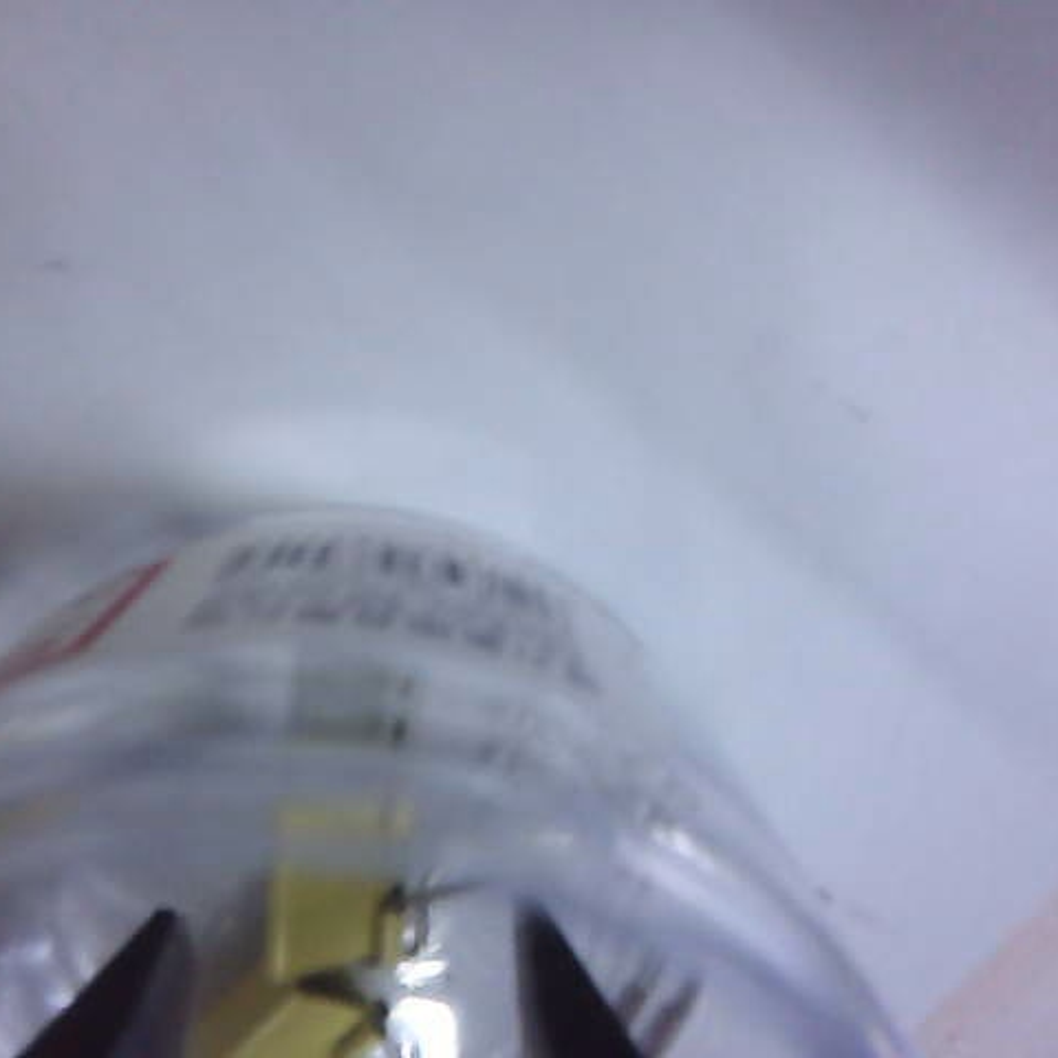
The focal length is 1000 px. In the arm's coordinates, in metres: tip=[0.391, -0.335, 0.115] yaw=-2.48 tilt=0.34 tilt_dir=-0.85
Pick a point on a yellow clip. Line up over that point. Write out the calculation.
Yellow clip: pixel (336, 926)
Going straight down, the gripper lands at: (379, 806)
Offset right in the picture ~ -0.005 m
Offset up in the picture ~ -0.015 m
Picture right, in the arm's axes = (cos(yaw), sin(yaw)) = (cos(-2.48), sin(-2.48)) = (-0.789, -0.614)
Picture up, in the arm's axes = (-sin(yaw), cos(yaw)) = (0.614, -0.789)
Move = offset right * picture right + offset up * picture up = -0.005 * (-0.789, -0.614) + (-0.015) * (0.614, -0.789) = (-0.005, 0.015) m
Goal = tip + move = (0.391, -0.335) + (-0.005, 0.015) = (0.386, -0.320) m
Length of the move = sqrt((-0.005)**2 + 0.015**2) = 0.016 m
Already lined up (within 0.02 m)? 0.016 < 0.02, so yes
